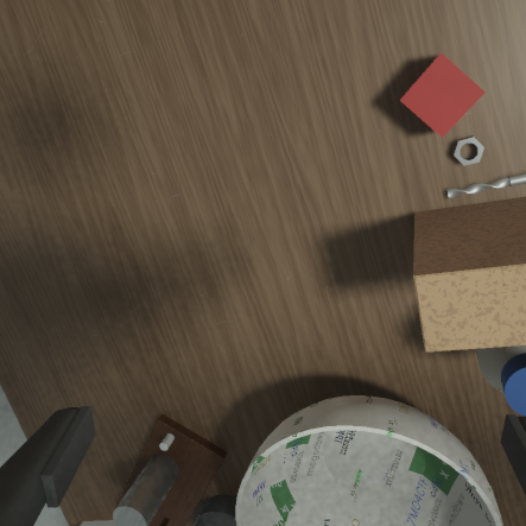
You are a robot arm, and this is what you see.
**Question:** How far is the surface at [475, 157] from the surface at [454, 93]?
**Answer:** roughly 51 millimeters

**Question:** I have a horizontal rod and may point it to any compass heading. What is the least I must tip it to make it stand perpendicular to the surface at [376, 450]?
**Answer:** roughly 90 deg

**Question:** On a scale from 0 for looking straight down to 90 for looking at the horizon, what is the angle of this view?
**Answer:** roughly 27 deg

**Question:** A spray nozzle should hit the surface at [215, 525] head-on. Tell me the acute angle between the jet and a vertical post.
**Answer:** roughly 0 deg

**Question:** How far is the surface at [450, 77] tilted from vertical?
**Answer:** roughly 90 deg

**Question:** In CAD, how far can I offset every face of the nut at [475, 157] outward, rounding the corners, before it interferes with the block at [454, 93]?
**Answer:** roughly 12 millimeters

